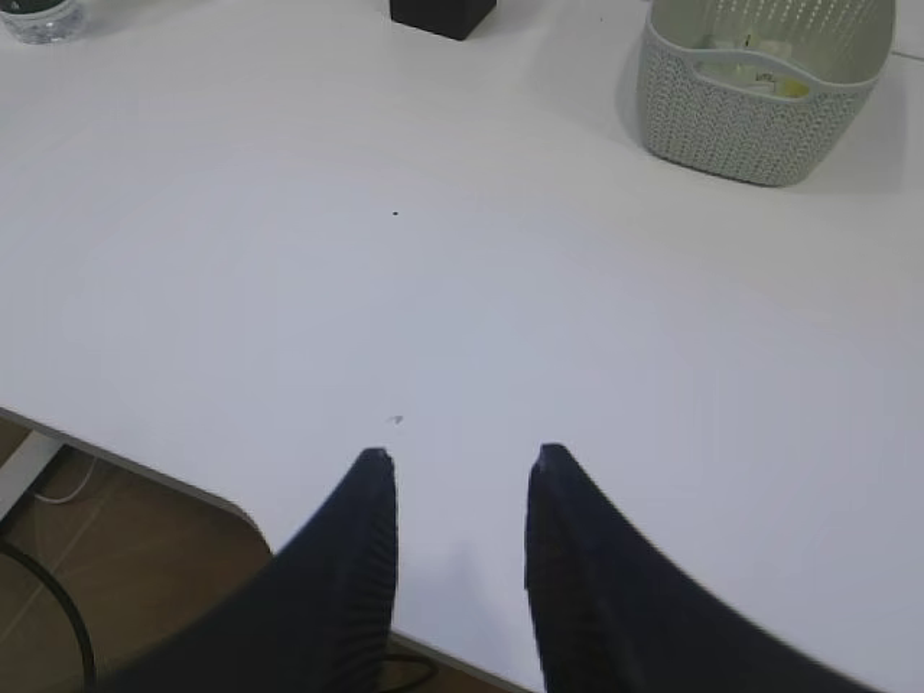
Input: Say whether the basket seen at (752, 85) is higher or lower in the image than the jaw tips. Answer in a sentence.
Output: In the image, the basket seen at (752, 85) appears higher than the jaw tips.
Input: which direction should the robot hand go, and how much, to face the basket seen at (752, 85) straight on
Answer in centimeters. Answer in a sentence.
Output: Aiming the tool tip at the basket seen at (752, 85) without moving forward requires 19.0 centimetres right and 2.2 centimetres up.
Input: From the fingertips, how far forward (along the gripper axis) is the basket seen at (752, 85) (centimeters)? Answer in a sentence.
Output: Measured along the approach axis, the fingertips are short of the basket seen at (752, 85) by 35.8 centimetres.
